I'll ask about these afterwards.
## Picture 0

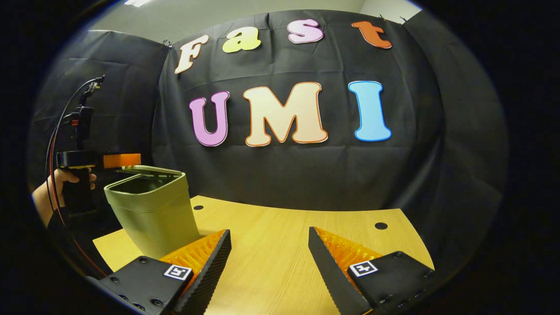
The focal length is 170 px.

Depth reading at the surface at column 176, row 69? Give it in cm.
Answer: 78.3 cm
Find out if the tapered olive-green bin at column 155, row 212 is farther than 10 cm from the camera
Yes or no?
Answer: yes
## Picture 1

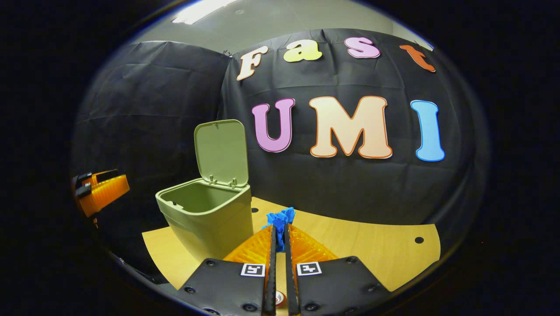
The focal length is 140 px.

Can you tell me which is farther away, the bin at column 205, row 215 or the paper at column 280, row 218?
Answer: the bin
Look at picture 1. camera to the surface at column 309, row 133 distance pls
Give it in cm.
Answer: 62.0 cm
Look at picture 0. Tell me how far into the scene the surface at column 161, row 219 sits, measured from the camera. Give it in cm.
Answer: 26.4 cm
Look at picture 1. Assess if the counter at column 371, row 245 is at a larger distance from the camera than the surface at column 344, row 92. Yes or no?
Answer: no
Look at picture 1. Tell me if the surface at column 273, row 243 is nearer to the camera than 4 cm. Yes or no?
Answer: no
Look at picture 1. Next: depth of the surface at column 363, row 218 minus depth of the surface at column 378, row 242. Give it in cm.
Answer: 17.0 cm
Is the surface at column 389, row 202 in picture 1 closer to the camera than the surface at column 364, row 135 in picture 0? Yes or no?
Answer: yes
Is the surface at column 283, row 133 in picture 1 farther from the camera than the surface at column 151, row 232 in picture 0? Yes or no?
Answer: yes
